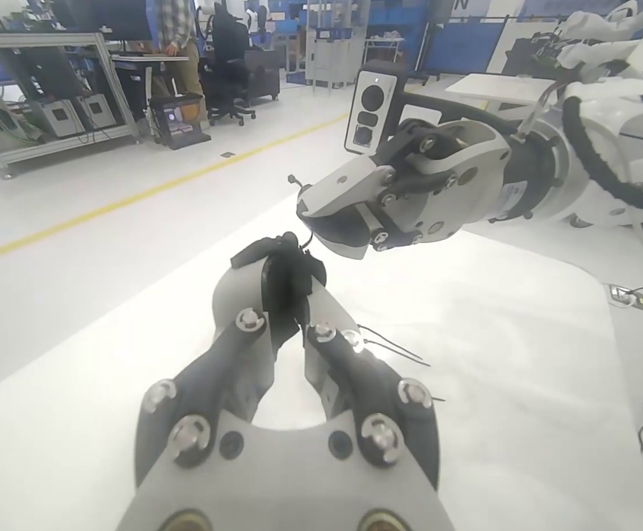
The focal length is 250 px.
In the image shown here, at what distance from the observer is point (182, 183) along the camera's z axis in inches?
76.25

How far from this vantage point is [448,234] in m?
0.198

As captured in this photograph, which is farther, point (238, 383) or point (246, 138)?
point (246, 138)

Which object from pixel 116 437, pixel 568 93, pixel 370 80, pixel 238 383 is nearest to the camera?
pixel 238 383

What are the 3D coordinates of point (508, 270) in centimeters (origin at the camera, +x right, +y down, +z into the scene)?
(31.7, 0.8, 48.3)

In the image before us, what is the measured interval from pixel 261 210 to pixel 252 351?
5.725 ft

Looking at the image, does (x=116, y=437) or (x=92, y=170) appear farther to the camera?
(x=92, y=170)

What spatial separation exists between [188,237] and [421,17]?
578.9 cm

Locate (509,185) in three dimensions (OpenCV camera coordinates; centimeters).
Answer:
(11.4, -5.0, 17.2)

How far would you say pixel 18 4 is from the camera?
185.1 centimetres

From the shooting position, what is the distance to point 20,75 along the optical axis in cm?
179.6

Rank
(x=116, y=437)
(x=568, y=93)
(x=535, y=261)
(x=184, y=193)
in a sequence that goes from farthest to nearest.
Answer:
(x=184, y=193) → (x=535, y=261) → (x=116, y=437) → (x=568, y=93)

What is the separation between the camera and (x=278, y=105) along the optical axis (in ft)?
12.978

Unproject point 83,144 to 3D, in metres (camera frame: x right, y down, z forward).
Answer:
(-2.260, -1.141, 2.124)

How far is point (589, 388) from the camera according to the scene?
0.338m

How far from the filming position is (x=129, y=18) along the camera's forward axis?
1.988 m

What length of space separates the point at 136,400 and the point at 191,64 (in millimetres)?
3383

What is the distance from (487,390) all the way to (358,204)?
0.301 metres

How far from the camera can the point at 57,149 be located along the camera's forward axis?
199.3 centimetres

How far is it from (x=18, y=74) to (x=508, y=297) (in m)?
3.501

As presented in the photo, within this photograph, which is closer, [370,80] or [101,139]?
[370,80]

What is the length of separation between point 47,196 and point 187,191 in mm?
1045

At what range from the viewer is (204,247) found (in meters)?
1.393
